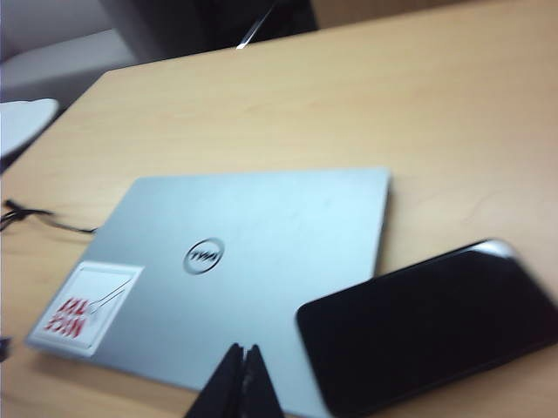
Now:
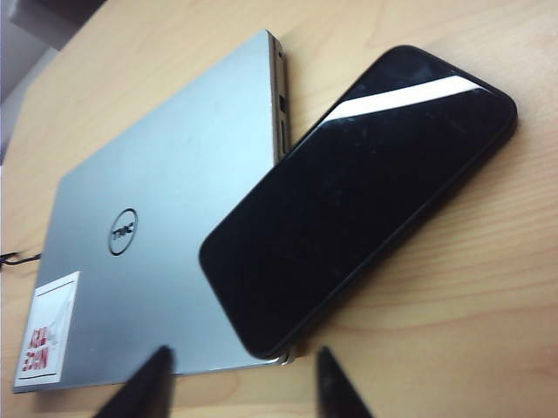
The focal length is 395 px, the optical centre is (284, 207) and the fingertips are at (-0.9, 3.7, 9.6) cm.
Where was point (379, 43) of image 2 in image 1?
[472, 226]
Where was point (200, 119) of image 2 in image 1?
[308, 205]
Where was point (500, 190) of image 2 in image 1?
[536, 373]
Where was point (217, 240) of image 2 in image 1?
[318, 309]
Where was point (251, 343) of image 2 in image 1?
[333, 405]
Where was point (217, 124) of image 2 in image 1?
[324, 217]
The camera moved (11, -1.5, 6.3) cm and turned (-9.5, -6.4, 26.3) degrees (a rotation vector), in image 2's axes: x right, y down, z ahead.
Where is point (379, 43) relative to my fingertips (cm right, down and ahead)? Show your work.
Same point in image 1: (472, 226)
Lens distortion: small
With the camera's turn undone = (472, 226) rotated by (9.5, 6.4, -26.3) degrees = (506, 58)
Disparity in x = 506 - 379 = 127 px
Pixels from centre = 506 - 284 = 222 px
Depth = (focal length * move right - pixels from centre * move ahead) / disparity = (395 * 11 - 222 * 6.3) / 127 = (4345 - 1398.6) / 127 = 2946.4 / 127 = 23.2 cm
Right of the camera = (x - centre x) * depth / focal length = (379 - 284) * 23.2 / 395 = 5.6 cm
Down from the camera = (y - centre y) * depth / focal length = (43 - 207) * 23.2 / 395 = -9.6 cm
From the fingertips = (right, down, depth) - fingertips = (5.6, -9.6, 23.2) - (-0.9, 3.7, 9.6) = (6.5, -13.3, 13.6) cm
Is that point where the fingertips would close? no
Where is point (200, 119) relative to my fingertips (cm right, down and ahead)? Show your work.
Same point in image 1: (308, 205)
Lens distortion: small
With the camera's turn undone = (308, 205) rotated by (9.5, 6.4, -26.3) degrees = (333, 120)
Disparity in x = 333 - 200 = 133 px
Pixels from centre = 333 - 284 = 49 px
Depth = (focal length * move right - pixels from centre * move ahead) / disparity = (395 * 11 - 49 * 6.3) / 133 = (4345 - 308.7) / 133 = 4036.3 / 133 = 30.3 cm
Right of the camera: about -6.3 cm
Down from the camera: about -6.7 cm
From the fingertips = (right, down, depth) - fingertips = (-6.3, -6.7, 30.3) - (-0.9, 3.7, 9.6) = (-5.4, -10.4, 20.7) cm
Is that point where the fingertips would close? no
